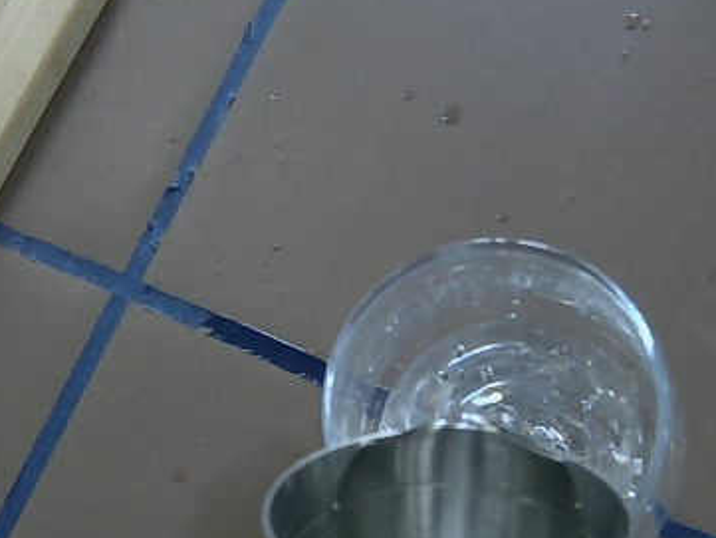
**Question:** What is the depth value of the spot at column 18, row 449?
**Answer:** I'd estimate 40.0cm.

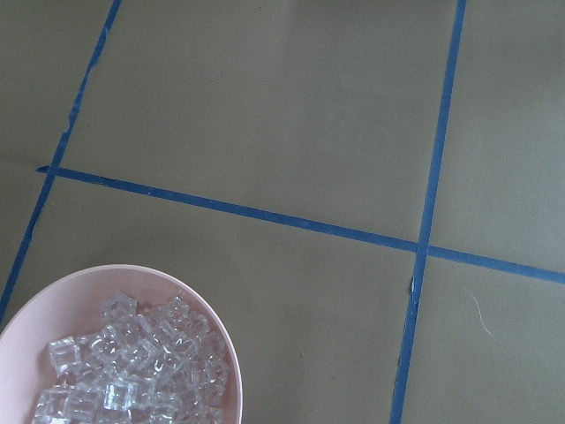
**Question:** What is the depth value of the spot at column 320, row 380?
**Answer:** I'd estimate 38.5cm.

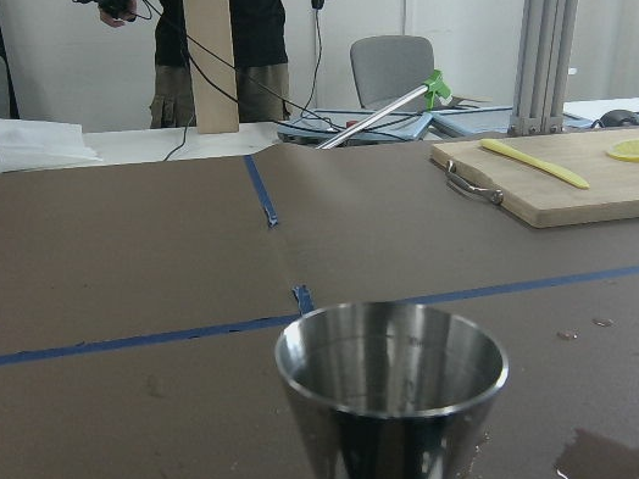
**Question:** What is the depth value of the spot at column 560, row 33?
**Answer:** I'd estimate 70.7cm.

